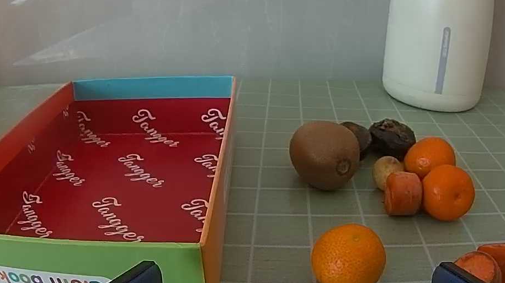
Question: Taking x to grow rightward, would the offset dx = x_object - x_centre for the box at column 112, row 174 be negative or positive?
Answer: negative

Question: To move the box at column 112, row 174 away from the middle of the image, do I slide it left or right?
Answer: left

